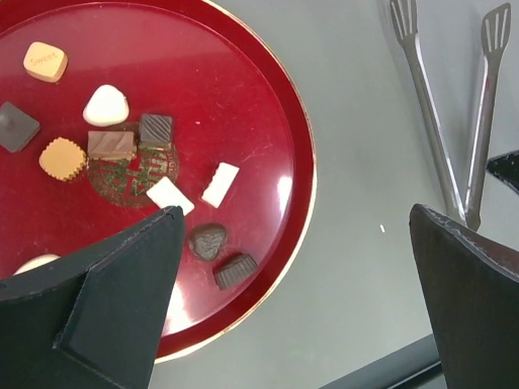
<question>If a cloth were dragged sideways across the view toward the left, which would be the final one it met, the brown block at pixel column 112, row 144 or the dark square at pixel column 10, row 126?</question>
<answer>the dark square</answer>
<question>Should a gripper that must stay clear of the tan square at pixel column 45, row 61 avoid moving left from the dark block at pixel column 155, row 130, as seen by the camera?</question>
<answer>yes</answer>
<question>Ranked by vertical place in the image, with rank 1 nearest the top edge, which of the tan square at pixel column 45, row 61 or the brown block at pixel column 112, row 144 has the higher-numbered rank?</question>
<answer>the brown block</answer>
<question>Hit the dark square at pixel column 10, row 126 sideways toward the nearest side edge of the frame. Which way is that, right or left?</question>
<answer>left</answer>
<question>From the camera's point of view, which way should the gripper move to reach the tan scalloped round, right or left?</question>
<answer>left</answer>
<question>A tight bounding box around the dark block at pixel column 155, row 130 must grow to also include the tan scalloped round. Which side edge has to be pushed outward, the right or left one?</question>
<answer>left</answer>
